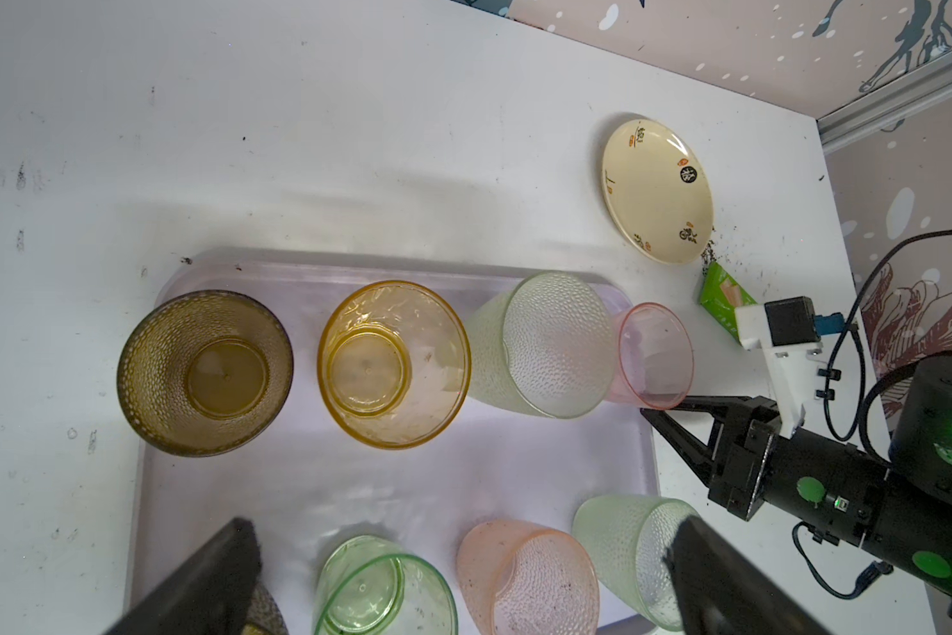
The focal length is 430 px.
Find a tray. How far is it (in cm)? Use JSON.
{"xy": [318, 488], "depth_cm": 28.5}
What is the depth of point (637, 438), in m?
0.397
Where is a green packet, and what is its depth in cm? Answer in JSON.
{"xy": [723, 293], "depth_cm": 45.9}
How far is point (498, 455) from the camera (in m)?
0.339
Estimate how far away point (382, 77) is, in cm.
37.0
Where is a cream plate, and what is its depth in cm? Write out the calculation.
Position in the image: (655, 184)
Endpoints: (623, 124), (691, 260)
Size in pixels = √((691 − 623)² + (260 − 124)²) = 152 px
Real size ≈ 15.2 cm
Distance from the camera = focal length × real size / size in pixels = 430 × 15.2 / 152 = 43.0 cm
